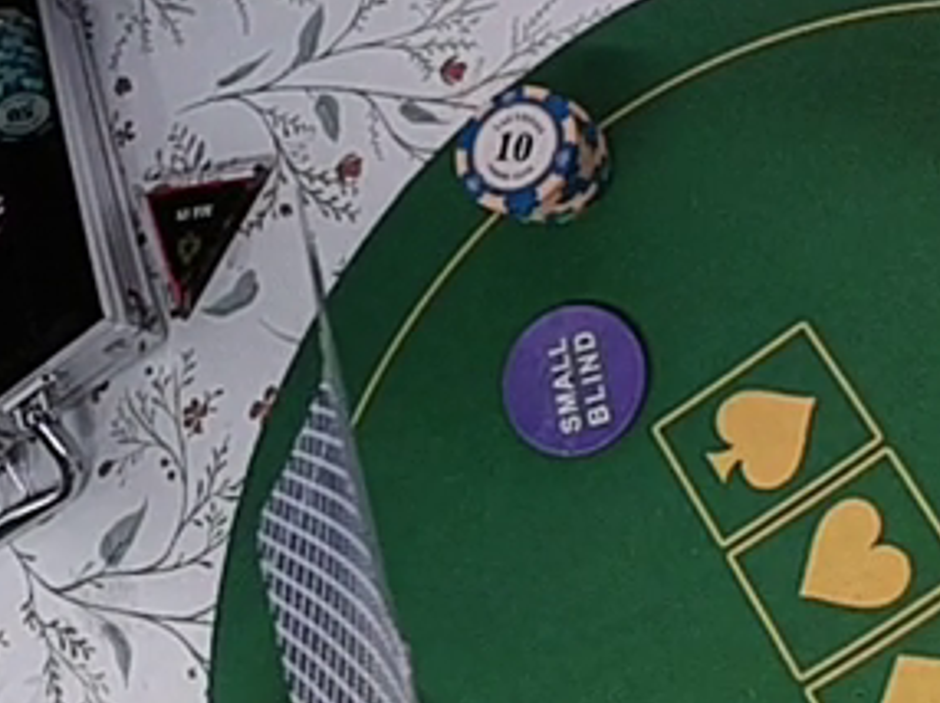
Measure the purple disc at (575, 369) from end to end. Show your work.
Real size ≈ 4.6 cm
Edge pixels: (575, 307), (575, 454)
Size in pixels = 454 - 307 = 147 px
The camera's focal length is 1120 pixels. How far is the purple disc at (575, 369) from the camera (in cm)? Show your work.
Distance = focal length × real size / size in pixels = 1120 × 4.6 / 147 = 35.0 cm
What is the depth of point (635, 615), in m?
0.308
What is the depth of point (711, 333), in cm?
32.5
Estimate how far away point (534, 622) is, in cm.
32.3
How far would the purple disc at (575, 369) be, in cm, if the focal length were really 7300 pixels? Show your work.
Distance = focal length × real size / size in pixels = 7300 × 4.6 / 147 = 228.4 cm
